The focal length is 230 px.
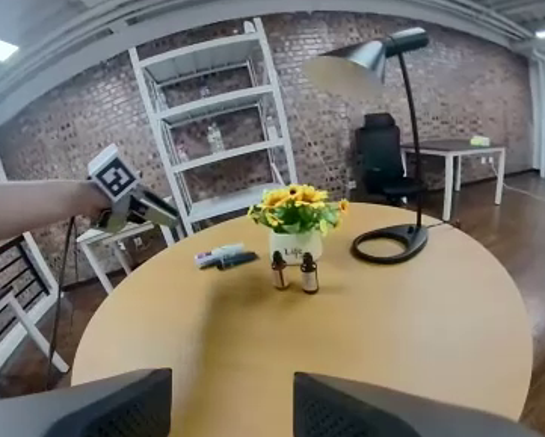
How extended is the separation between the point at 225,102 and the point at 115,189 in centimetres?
168.9

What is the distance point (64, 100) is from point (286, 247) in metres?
3.01

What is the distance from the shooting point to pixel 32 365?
1.09 meters

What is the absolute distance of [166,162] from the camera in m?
1.66

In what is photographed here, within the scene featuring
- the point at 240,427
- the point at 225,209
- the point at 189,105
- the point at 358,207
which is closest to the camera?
the point at 240,427

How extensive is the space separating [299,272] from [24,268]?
144.21 inches

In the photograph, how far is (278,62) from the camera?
2272 mm

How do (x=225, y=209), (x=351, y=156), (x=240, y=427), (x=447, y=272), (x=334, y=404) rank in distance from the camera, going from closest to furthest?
(x=334, y=404)
(x=240, y=427)
(x=447, y=272)
(x=225, y=209)
(x=351, y=156)

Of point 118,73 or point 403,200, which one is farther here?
point 403,200

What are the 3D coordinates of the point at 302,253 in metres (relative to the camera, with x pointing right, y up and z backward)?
(0.070, -0.078, -0.521)

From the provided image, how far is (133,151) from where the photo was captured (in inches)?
85.16

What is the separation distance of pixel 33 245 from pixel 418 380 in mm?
3665

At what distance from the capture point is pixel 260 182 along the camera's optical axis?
100.22 inches

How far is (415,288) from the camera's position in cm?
38.1

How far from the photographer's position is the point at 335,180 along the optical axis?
8.956 ft

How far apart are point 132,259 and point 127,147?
131.1 cm

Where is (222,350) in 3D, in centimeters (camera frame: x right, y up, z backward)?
(-7.7, -21.1, -32.0)

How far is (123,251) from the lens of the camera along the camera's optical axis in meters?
2.35

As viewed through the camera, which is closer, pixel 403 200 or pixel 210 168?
pixel 210 168

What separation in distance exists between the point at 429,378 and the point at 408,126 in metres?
3.24

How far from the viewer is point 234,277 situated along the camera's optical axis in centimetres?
52.7

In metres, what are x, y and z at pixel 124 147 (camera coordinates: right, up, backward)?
(-1.540, 0.820, -2.131)

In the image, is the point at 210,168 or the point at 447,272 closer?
the point at 447,272
